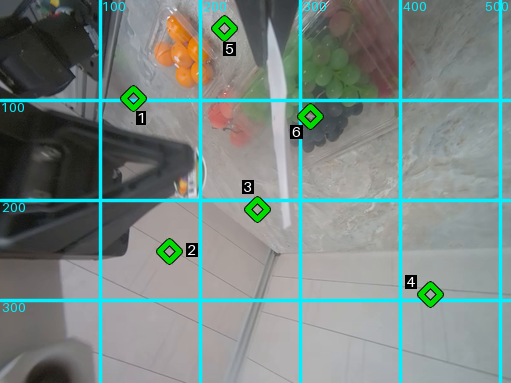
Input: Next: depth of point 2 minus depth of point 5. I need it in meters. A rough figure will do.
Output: Something like 0.39 metres.
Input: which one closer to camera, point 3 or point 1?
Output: Point 1, by the look of it.
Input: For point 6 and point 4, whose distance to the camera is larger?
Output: Point 4 is deeper.
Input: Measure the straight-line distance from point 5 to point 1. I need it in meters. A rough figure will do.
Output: I'd say 0.29 metres.
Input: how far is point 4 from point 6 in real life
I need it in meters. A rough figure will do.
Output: Around 0.47 metres.
